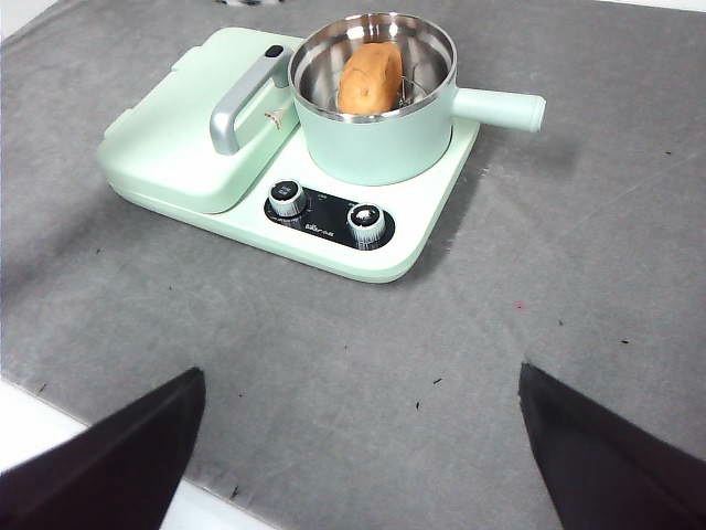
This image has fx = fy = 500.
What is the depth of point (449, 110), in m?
0.457
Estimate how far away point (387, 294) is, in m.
0.481
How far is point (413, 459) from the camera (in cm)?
39.3
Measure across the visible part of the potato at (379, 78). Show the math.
Physical size ≈ 5.9 cm
Opposite edges: (342, 75), (401, 80)
Size in the image = √((401 − 342)² + (80 − 75)²) = 59 px
